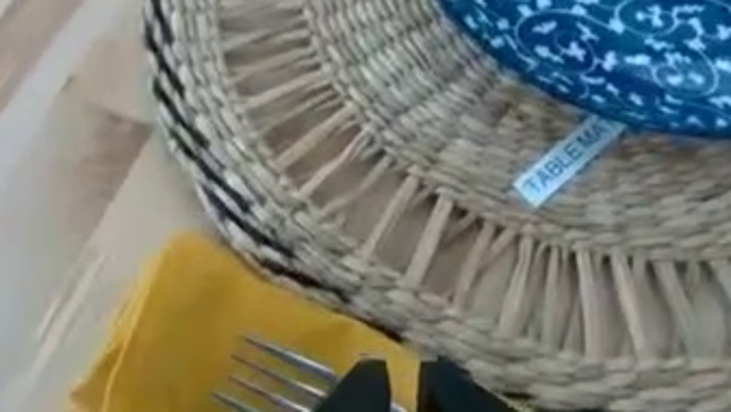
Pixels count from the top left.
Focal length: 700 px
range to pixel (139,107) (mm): 275
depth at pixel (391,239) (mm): 244
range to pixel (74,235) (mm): 254
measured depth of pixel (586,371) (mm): 222
